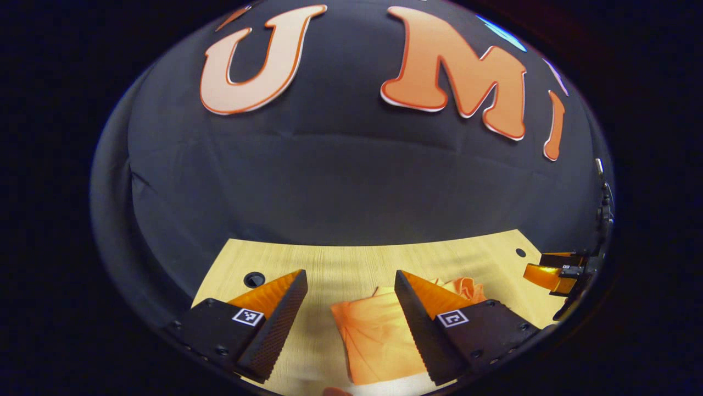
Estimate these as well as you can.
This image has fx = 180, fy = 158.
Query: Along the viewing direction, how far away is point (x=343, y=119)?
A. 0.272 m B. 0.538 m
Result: A
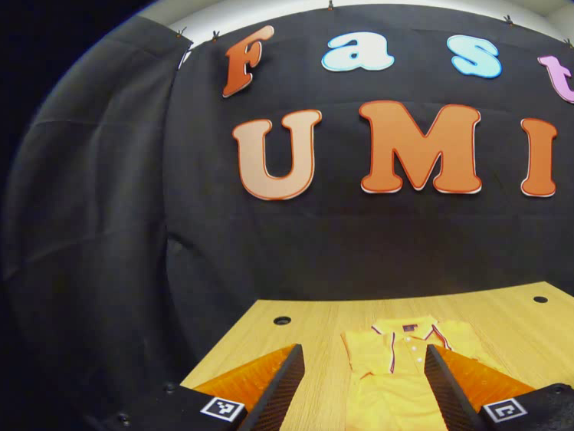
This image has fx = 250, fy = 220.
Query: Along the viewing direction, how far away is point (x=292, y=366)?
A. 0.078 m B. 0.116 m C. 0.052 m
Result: B
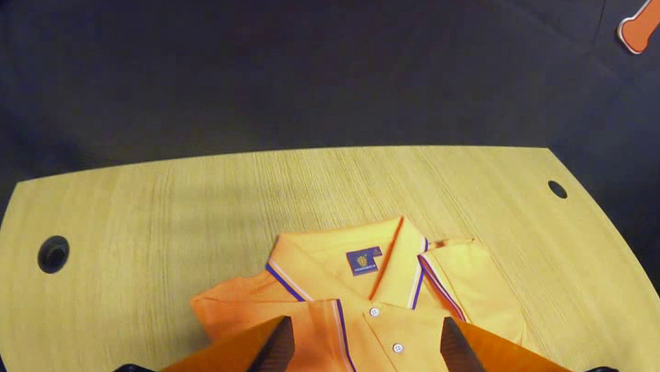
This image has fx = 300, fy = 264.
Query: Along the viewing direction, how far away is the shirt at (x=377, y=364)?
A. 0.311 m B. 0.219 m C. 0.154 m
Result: B
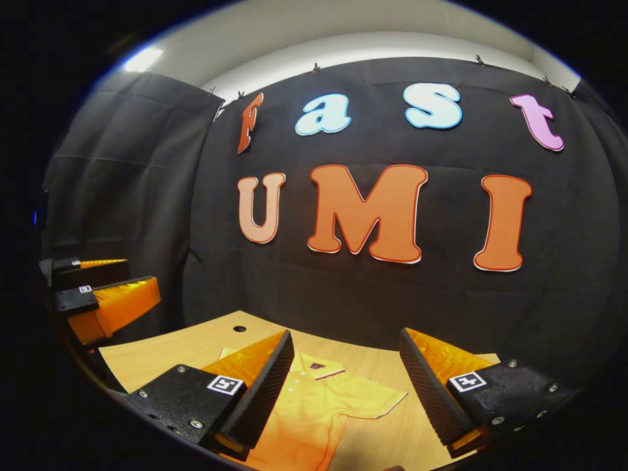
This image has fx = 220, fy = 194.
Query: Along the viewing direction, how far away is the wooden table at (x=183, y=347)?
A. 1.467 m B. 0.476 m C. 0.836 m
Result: B
